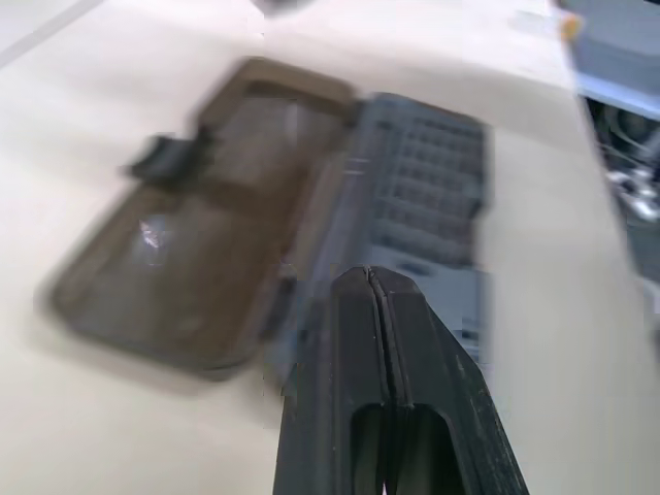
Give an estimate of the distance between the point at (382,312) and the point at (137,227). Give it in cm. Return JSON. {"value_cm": 15.2}
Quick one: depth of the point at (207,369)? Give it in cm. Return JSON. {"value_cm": 15.7}
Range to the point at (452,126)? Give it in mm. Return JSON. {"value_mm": 259}
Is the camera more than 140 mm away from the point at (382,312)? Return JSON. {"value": false}
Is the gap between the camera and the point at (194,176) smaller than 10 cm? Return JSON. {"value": false}
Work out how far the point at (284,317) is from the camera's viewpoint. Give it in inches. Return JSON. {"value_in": 6.3}
